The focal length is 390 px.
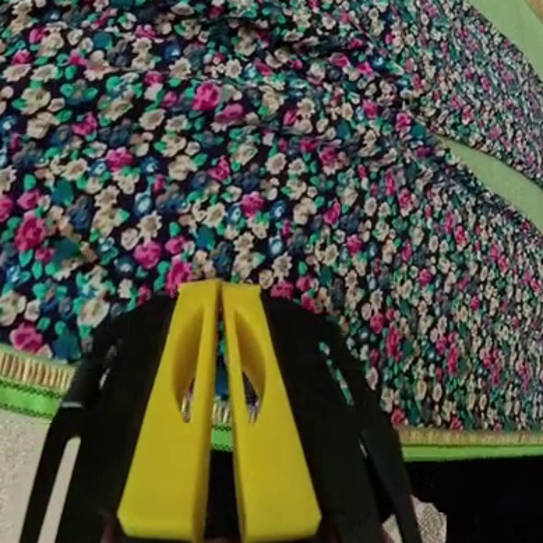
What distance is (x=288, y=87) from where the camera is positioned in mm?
257

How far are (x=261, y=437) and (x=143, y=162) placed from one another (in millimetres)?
184

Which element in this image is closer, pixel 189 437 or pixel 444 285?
pixel 189 437

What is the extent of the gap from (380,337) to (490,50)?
47.1 cm

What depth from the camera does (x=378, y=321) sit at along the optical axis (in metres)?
0.287

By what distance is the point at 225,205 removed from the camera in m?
0.234

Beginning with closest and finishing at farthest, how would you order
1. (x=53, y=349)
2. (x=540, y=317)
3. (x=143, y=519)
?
(x=143, y=519), (x=53, y=349), (x=540, y=317)

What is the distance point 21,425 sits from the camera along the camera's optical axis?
656mm

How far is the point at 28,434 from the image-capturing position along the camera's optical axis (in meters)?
0.665

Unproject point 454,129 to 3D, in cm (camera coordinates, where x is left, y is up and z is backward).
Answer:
(-19.6, 15.1, -38.1)

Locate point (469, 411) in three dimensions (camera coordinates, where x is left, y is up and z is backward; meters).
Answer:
(-0.197, -0.131, -0.342)

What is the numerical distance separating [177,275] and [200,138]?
8.7cm

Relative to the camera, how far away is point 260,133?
0.824ft

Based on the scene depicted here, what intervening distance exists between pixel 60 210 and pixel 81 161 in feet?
0.100

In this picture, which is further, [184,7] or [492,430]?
[492,430]

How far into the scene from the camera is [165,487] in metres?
0.063

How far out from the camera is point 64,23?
196 mm

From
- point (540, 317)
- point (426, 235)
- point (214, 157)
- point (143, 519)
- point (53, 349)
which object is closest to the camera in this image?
point (143, 519)

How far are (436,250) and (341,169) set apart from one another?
0.124 m

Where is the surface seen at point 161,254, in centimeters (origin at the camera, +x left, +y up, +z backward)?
(6.1, 1.0, -21.3)

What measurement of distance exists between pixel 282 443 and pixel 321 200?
216 mm

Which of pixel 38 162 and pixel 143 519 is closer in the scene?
pixel 143 519

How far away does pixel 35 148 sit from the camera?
18.2 cm
